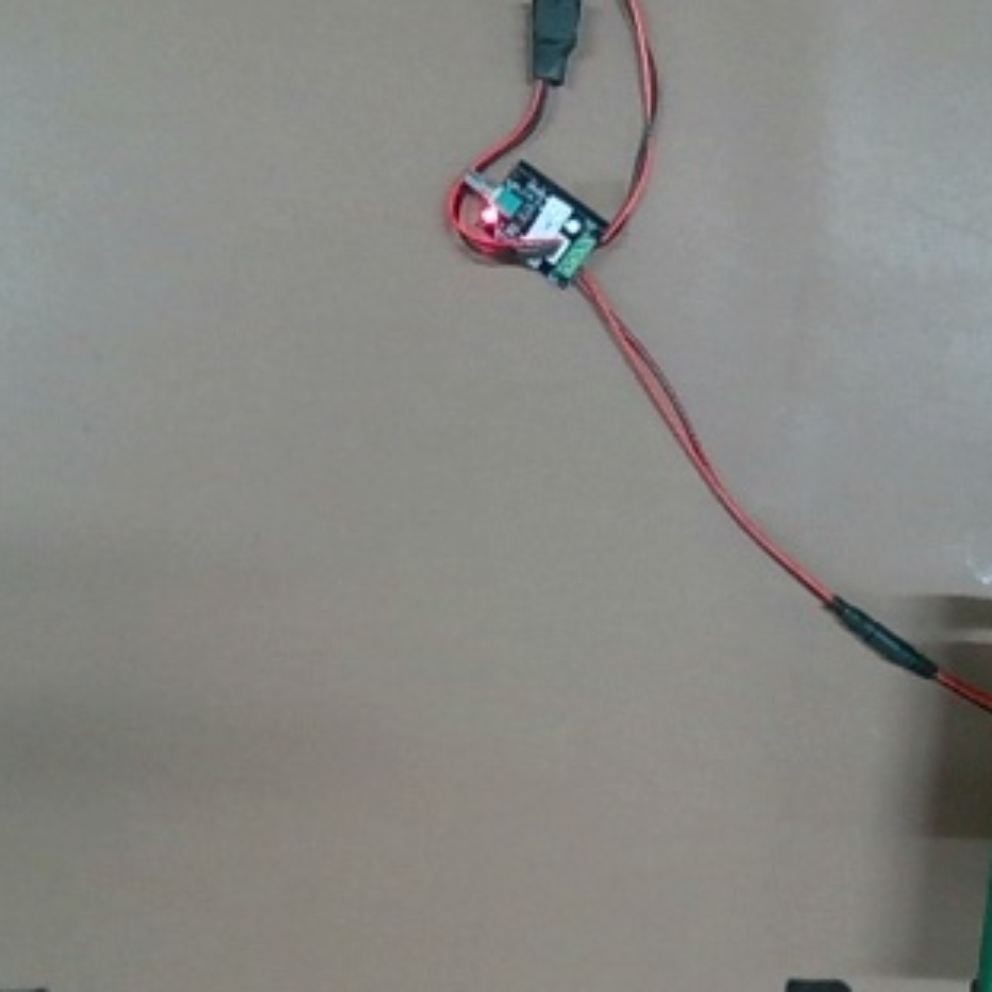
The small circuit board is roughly 0.035 m across.
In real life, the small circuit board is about 0.049 m long.
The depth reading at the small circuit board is 0.543 m.
